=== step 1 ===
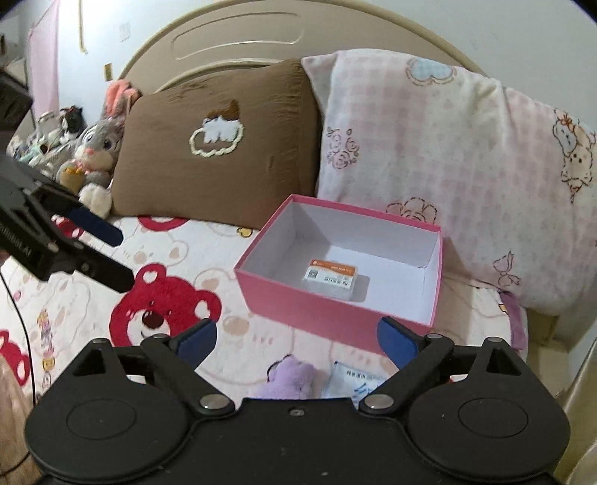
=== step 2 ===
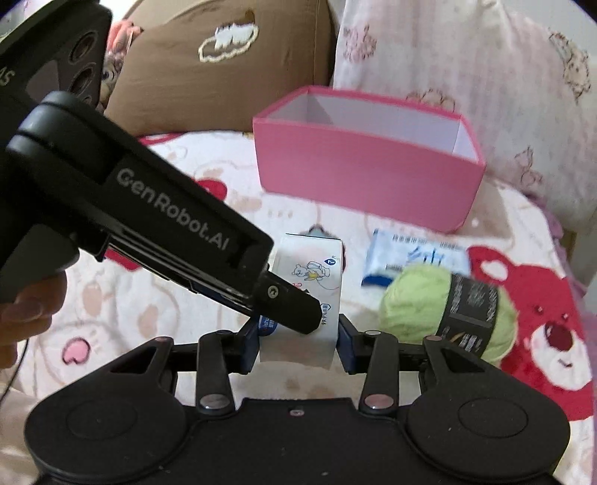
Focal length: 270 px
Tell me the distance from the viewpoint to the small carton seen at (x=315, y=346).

12.6 cm or so.

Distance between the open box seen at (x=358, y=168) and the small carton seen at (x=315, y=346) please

24.1 cm or so.

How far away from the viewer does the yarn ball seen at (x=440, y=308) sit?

I'd say 17.3 cm.

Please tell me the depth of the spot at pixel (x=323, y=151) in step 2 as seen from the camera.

It's 30.8 cm away.

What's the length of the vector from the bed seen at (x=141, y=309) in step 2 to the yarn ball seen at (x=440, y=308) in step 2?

It's about 26.9 cm.

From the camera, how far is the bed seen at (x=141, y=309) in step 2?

Maybe 24.9 cm.

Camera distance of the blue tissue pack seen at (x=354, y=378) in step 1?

The blue tissue pack seen at (x=354, y=378) in step 1 sits about 35.6 cm away.

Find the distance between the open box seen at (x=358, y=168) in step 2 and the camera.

About 30.7 cm from the camera.

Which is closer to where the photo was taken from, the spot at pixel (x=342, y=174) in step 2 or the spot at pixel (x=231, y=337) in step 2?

Should be the spot at pixel (x=231, y=337) in step 2.

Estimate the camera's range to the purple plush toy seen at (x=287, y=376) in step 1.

The camera is 35.1 cm from the purple plush toy seen at (x=287, y=376) in step 1.

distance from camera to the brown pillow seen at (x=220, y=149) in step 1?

Around 52.8 cm.

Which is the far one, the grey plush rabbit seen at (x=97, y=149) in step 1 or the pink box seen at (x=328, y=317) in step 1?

The grey plush rabbit is the farther one.

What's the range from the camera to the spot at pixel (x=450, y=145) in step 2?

Somewhere near 40.4 cm.

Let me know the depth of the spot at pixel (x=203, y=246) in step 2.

Somewhere near 6.3 cm.

